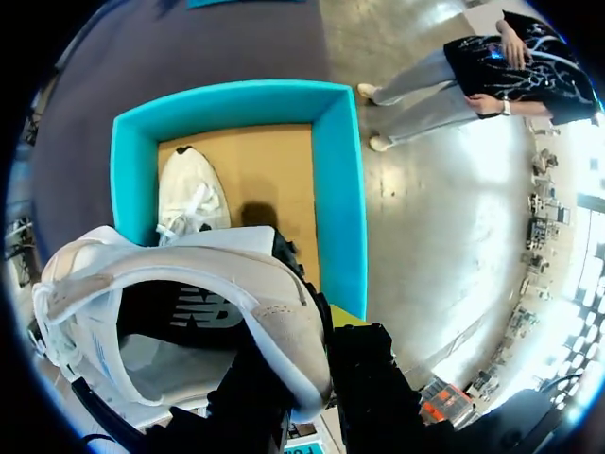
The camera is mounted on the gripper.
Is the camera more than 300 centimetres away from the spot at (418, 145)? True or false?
false

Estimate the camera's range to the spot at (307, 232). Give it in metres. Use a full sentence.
In this image, the depth of the spot at (307, 232) is roughly 0.357 metres.

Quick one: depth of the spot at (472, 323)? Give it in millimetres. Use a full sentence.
The camera sees the spot at (472, 323) at a depth of 2542 millimetres.

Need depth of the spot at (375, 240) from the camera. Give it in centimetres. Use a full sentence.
The z-distance from the camera to the spot at (375, 240) is 135.7 centimetres.

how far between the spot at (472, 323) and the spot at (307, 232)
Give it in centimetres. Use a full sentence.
A string stretched from the spot at (472, 323) to the spot at (307, 232) would measure 399.5 centimetres.

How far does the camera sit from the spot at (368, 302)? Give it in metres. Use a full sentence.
The distance between the lens and the spot at (368, 302) is 1.454 metres.

